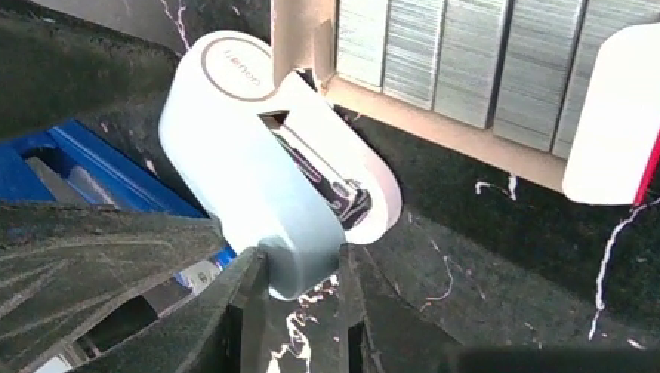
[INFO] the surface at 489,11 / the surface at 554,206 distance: 46 millimetres
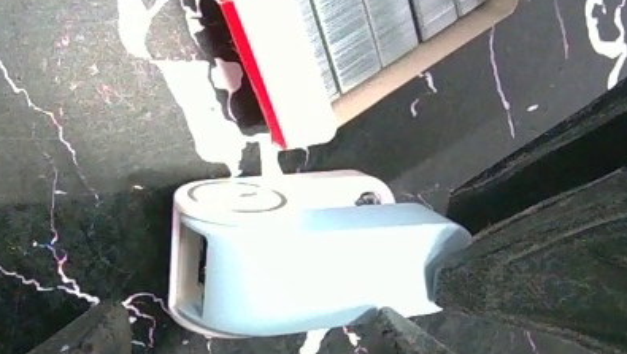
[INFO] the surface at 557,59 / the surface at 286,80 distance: 108 millimetres
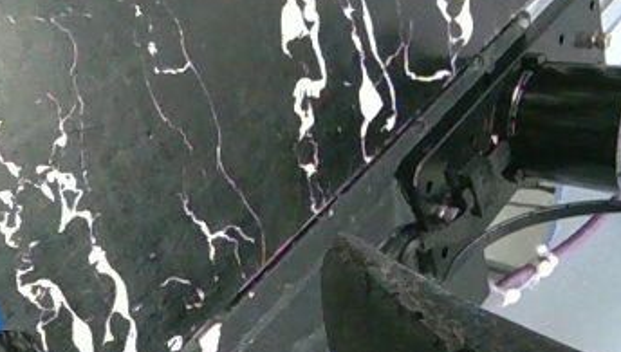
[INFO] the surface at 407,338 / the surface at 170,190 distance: 169 millimetres
